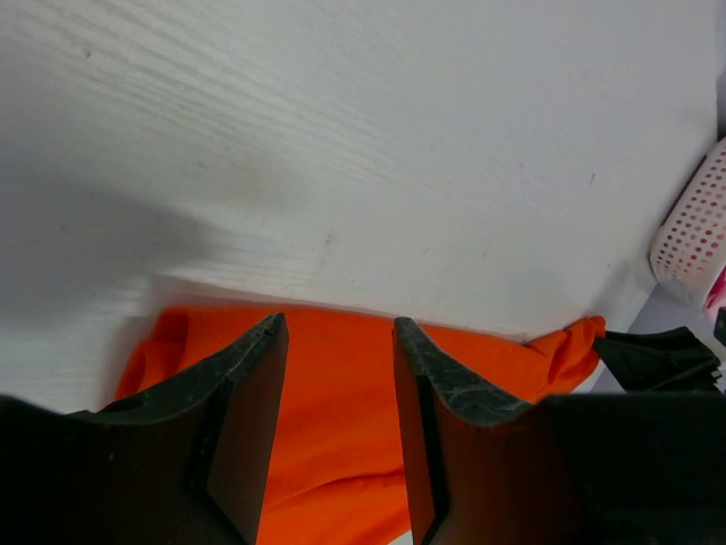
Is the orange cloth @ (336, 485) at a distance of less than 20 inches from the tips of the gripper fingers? yes
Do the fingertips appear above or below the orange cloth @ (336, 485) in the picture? above
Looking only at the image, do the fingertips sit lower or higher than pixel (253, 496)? higher
